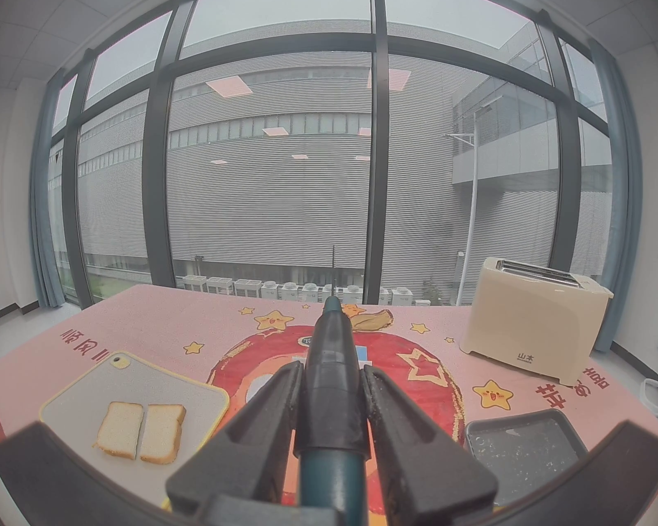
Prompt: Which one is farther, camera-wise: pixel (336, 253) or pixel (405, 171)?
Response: pixel (336, 253)

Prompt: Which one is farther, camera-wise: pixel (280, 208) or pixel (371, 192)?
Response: pixel (280, 208)

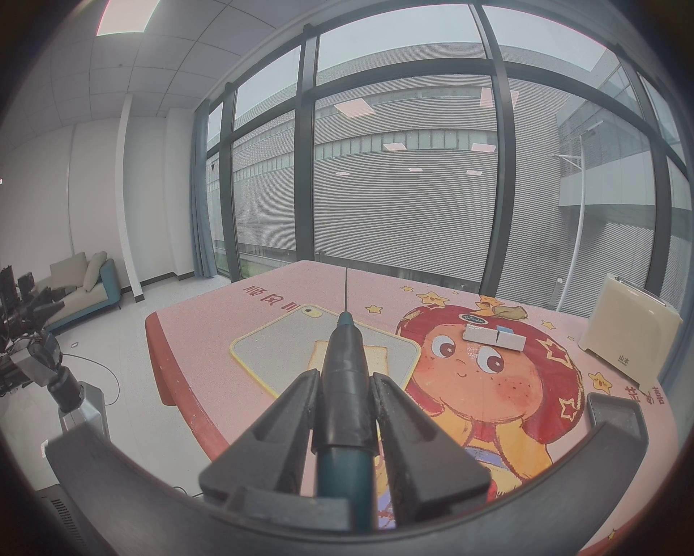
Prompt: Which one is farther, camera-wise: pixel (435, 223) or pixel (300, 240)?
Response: pixel (300, 240)

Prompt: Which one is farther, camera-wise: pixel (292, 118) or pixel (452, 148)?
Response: pixel (292, 118)

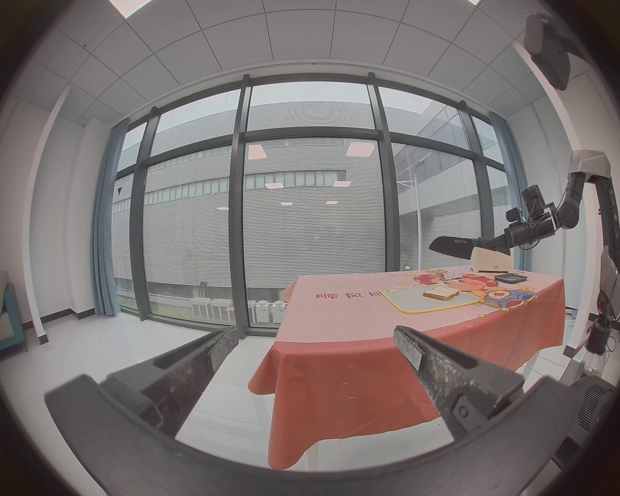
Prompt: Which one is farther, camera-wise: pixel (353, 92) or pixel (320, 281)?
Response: pixel (353, 92)

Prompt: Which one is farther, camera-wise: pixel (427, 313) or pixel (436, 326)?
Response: pixel (427, 313)

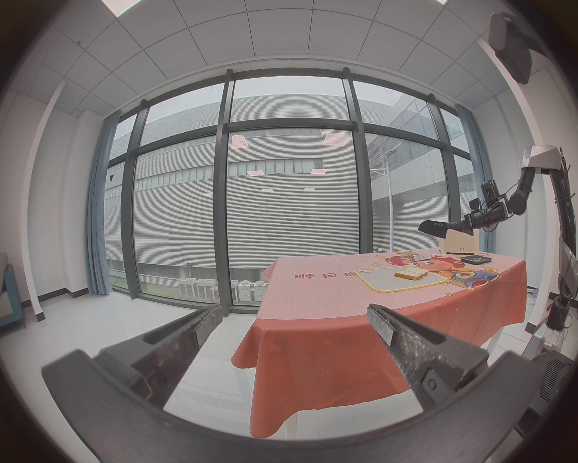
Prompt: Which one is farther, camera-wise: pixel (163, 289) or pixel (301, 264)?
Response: pixel (163, 289)

